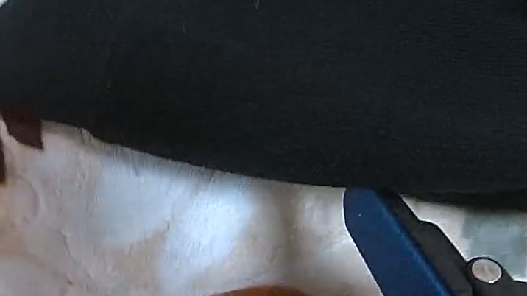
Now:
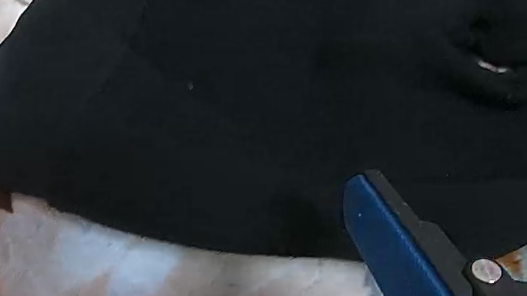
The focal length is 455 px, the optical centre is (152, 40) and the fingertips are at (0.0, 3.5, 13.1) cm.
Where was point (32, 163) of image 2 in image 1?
[67, 92]
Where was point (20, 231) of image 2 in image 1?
[52, 174]
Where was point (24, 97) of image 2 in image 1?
[57, 8]
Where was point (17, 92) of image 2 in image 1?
[48, 2]
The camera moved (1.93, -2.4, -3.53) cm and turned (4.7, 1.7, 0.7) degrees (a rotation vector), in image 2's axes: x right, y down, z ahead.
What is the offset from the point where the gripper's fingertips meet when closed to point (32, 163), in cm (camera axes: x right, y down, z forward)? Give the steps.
In image 1: (67, 92)
Lens distortion: too large to triangulate
Estimated depth ≈ 18.6 cm
Right of the camera ≈ -5.2 cm
Down from the camera ≈ 5.3 cm
From the fingertips = (right, down, depth) - fingertips = (-5.2, 5.3, 18.6) - (0.0, 3.5, 13.1) = (-5.2, 1.8, 5.5) cm
Would the fingertips close on that exact spot? no
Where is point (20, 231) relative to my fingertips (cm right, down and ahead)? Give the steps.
In image 1: (52, 174)
Lens distortion: too large to triangulate
Estimated depth ≈ 17.5 cm
Right of the camera ≈ -5.6 cm
Down from the camera ≈ 8.1 cm
From the fingertips = (right, down, depth) - fingertips = (-5.6, 8.1, 17.5) - (0.0, 3.5, 13.1) = (-5.6, 4.6, 4.4) cm
Would the fingertips close on that exact spot? no
